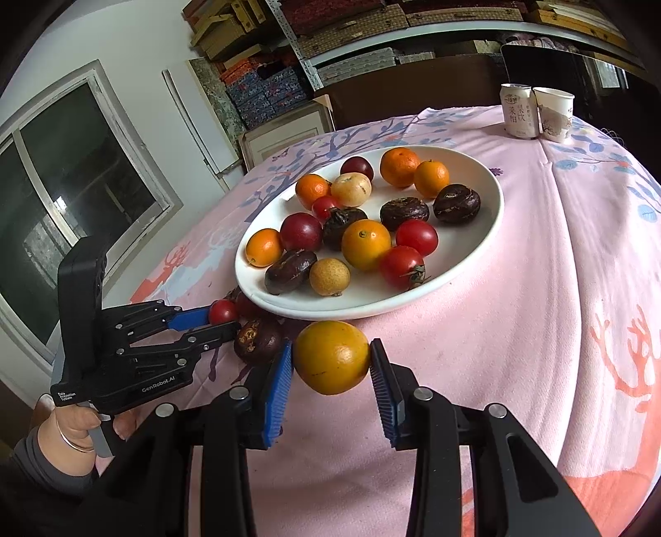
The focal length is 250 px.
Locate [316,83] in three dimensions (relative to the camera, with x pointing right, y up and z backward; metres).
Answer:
(-0.082, 1.026, -1.024)

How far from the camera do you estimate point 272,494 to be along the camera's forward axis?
0.348 ft

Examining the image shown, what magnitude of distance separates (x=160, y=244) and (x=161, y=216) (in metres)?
0.192

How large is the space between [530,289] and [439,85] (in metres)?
1.127

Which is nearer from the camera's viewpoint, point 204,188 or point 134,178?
point 134,178

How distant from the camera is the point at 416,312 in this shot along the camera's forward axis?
16.2 cm

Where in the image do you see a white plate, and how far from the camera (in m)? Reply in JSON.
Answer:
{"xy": [454, 248], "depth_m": 0.176}

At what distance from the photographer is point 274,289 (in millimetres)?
198

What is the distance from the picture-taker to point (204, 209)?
131.8cm

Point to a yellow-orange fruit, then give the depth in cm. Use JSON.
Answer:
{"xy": [331, 357], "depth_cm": 10.5}

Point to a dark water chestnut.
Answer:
(256, 340)

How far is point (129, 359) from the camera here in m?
0.126

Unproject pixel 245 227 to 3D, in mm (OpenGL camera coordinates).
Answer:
(-137, 85, -378)

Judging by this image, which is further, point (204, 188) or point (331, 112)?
point (204, 188)

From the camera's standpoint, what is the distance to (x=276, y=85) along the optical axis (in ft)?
3.720

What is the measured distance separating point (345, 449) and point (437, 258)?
0.144 m

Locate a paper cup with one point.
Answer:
(554, 113)

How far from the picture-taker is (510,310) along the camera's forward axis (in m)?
0.132

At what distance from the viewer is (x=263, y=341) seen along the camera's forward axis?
17.3cm

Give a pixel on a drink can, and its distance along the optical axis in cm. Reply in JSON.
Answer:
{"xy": [516, 110], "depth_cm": 24.7}

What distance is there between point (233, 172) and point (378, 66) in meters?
1.083

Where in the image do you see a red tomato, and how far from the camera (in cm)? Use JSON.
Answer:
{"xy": [222, 311], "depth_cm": 21.2}

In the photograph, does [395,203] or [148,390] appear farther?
[395,203]
